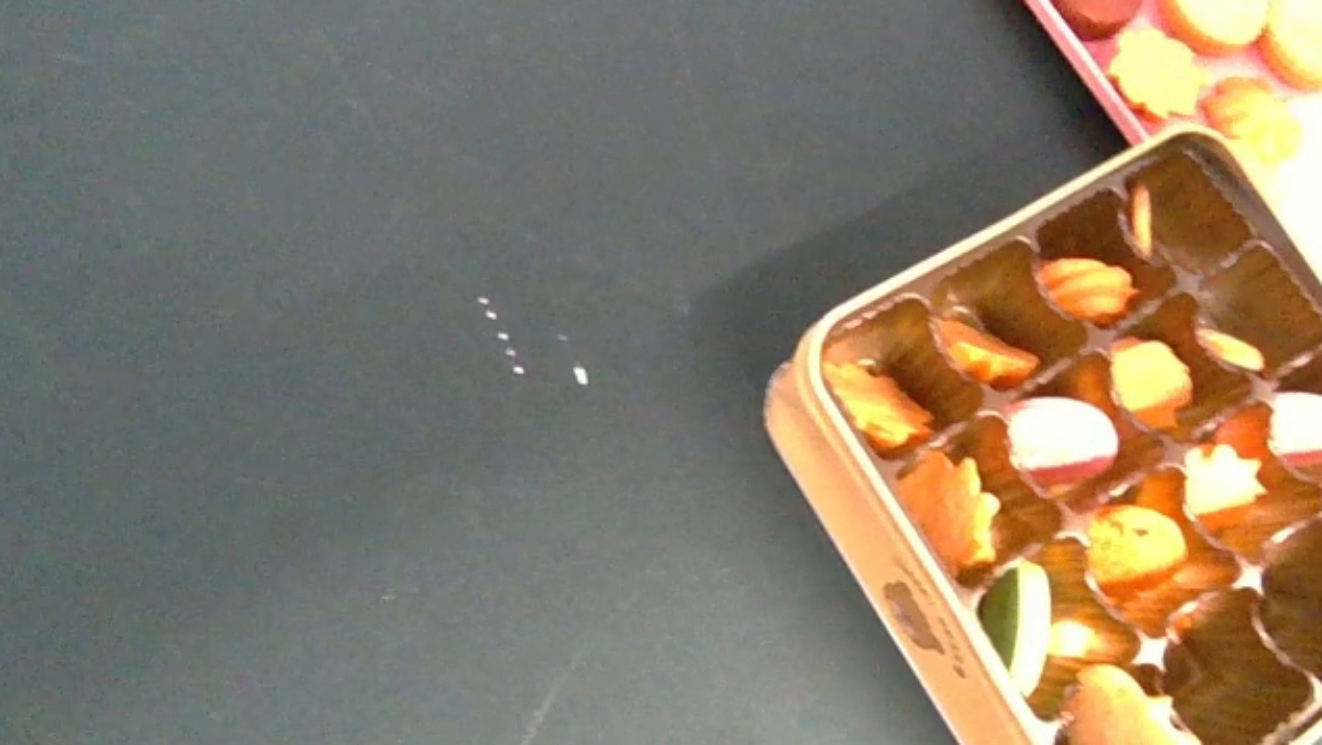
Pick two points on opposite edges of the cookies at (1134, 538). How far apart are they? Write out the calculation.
Physical size ≈ 2.4 cm
Opposite edges: (1128, 506), (1143, 577)
Size in pixels = √((1143 - 1128)² + (577 - 506)²) = 73 px
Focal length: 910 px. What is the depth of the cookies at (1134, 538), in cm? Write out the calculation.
Distance from the camera = focal length × physical size / size in pixels = 910 × 2.4 / 73 = 29.9 cm
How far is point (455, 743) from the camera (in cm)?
27.1
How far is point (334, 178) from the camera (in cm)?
30.2
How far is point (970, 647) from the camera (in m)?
0.254
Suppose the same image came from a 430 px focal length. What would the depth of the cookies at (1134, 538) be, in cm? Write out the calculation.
Distance from the camera = focal length × physical size / size in pixels = 430 × 2.4 / 73 = 14.1 cm
